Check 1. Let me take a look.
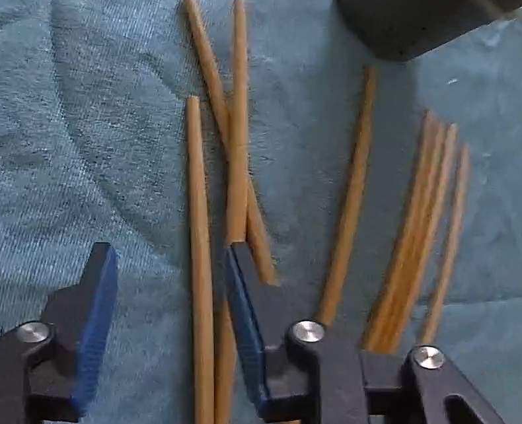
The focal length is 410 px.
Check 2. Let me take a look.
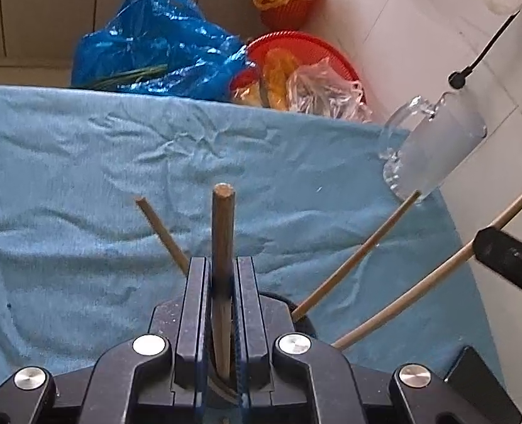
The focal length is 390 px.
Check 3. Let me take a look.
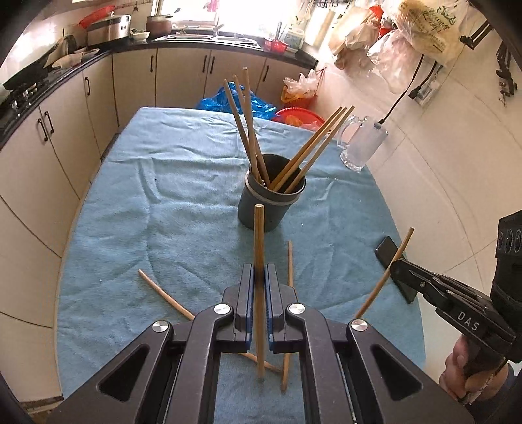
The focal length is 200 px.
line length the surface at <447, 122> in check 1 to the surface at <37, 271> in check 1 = 26 centimeters
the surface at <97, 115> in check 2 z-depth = 42 centimeters
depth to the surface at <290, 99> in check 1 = 19 centimeters
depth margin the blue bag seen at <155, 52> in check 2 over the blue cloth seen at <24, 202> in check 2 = 38 centimeters
